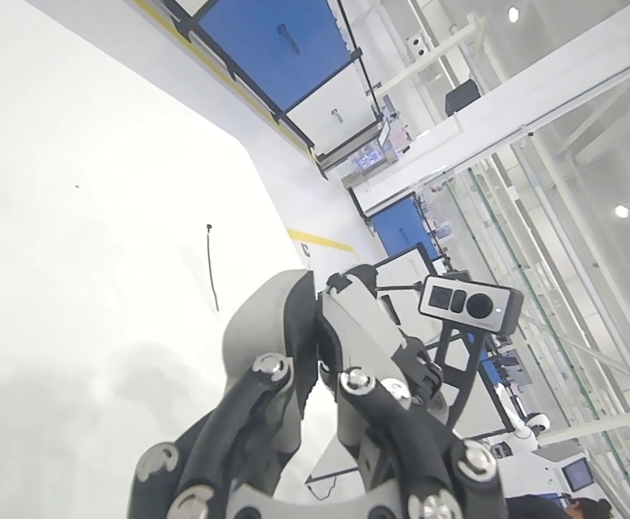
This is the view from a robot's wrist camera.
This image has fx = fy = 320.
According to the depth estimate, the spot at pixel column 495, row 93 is 2.72m from the camera.
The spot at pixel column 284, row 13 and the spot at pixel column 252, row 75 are 0.40m apart.
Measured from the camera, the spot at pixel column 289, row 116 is 2.61m away.
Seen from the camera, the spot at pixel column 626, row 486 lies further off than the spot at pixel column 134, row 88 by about 3.28m.
